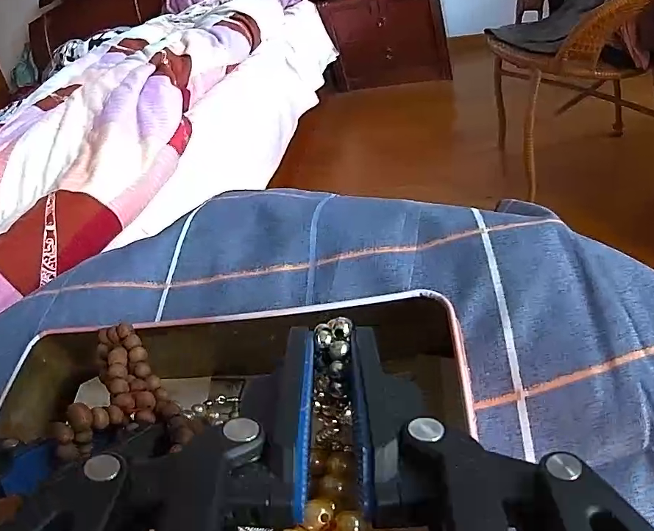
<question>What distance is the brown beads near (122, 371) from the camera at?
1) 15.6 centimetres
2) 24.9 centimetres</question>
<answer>1</answer>
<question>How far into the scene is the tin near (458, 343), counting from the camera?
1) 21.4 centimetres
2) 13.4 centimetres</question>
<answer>2</answer>
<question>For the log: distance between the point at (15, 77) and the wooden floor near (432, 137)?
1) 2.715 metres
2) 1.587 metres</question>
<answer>1</answer>
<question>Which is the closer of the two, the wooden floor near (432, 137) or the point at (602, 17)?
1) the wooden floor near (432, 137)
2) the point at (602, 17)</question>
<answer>2</answer>
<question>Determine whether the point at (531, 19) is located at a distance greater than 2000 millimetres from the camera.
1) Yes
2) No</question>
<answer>2</answer>
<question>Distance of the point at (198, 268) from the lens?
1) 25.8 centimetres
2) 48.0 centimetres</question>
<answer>1</answer>
